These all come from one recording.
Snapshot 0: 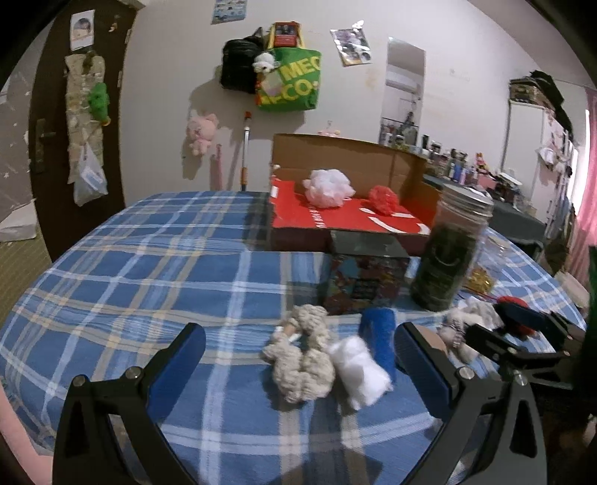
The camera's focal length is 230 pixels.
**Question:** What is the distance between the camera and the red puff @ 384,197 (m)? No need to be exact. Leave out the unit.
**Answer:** 0.44

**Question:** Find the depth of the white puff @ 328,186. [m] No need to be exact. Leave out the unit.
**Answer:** 0.41

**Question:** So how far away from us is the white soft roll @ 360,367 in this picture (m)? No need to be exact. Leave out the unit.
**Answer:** 0.13

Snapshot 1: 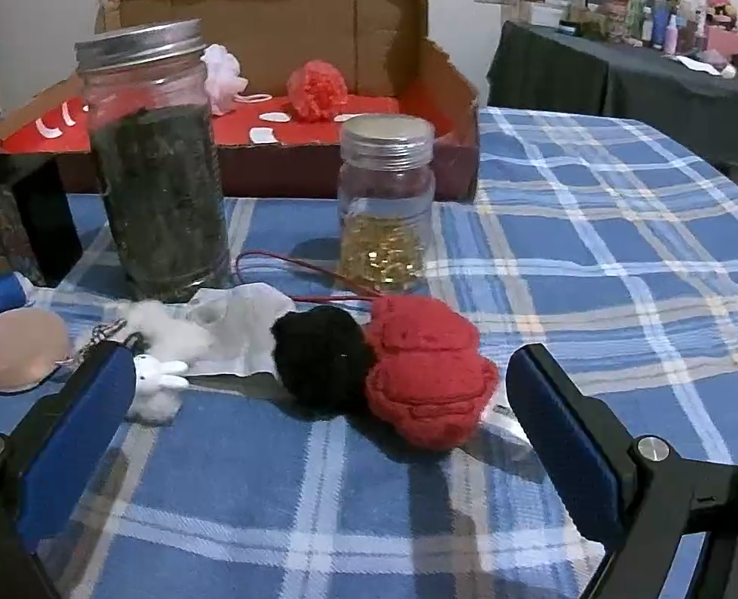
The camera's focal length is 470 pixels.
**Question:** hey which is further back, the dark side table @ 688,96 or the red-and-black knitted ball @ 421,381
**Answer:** dark side table

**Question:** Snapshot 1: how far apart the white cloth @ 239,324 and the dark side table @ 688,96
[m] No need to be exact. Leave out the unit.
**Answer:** 0.93

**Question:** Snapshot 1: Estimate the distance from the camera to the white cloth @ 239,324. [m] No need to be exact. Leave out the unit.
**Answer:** 0.18

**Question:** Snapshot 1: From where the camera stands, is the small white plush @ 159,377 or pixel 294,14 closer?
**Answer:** small white plush @ 159,377

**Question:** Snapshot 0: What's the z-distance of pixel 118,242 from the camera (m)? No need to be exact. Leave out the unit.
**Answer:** 0.27

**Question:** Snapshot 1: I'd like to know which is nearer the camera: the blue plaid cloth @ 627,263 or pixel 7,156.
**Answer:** pixel 7,156

